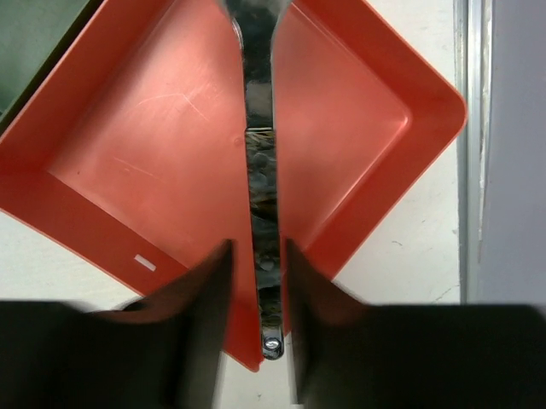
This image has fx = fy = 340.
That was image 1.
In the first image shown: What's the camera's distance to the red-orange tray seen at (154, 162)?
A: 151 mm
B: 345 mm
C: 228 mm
C
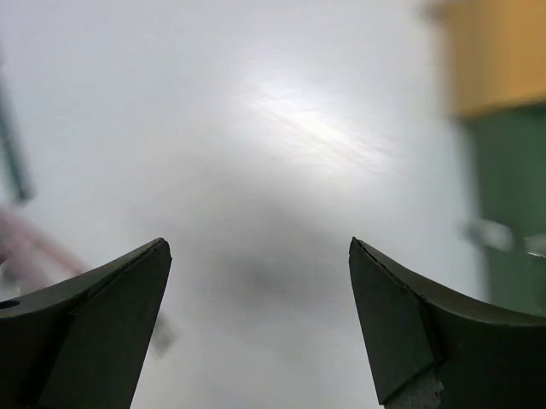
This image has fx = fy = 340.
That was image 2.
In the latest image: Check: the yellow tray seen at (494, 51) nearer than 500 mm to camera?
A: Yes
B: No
A
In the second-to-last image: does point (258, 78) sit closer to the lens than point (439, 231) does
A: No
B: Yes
B
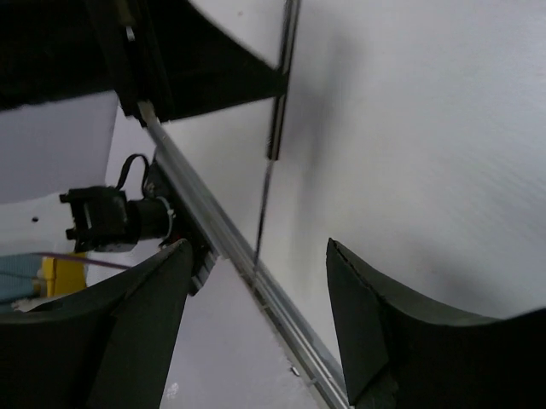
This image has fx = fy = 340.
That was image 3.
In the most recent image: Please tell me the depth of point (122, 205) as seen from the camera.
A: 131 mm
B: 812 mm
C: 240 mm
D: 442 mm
D
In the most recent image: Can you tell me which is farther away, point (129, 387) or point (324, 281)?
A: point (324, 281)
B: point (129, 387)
A
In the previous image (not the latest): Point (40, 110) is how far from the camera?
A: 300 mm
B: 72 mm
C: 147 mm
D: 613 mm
A
